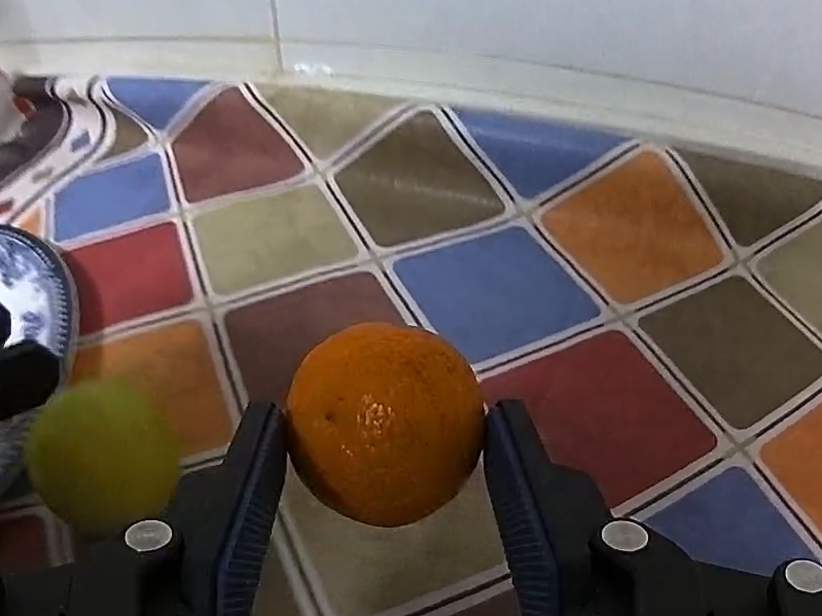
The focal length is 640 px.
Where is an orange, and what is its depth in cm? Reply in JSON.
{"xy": [384, 407], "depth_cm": 10.8}
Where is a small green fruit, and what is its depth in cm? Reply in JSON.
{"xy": [104, 454], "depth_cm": 16.3}
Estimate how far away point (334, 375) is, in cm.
11.5
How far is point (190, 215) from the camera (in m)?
0.316
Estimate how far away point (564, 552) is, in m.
0.073
